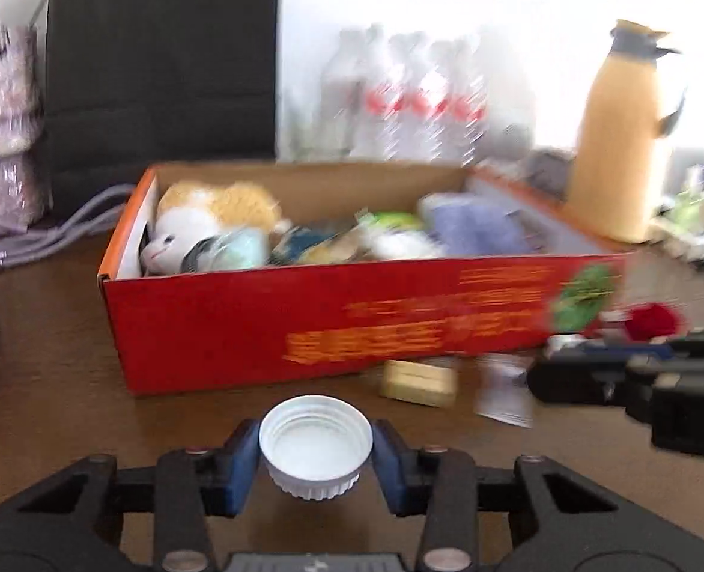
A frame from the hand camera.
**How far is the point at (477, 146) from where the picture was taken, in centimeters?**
61.4 cm

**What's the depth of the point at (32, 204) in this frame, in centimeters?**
42.0 cm

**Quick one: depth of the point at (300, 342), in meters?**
0.225 m

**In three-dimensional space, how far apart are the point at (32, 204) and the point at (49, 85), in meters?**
0.145 m

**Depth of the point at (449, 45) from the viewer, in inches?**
21.8 in

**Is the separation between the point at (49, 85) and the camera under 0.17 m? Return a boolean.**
false

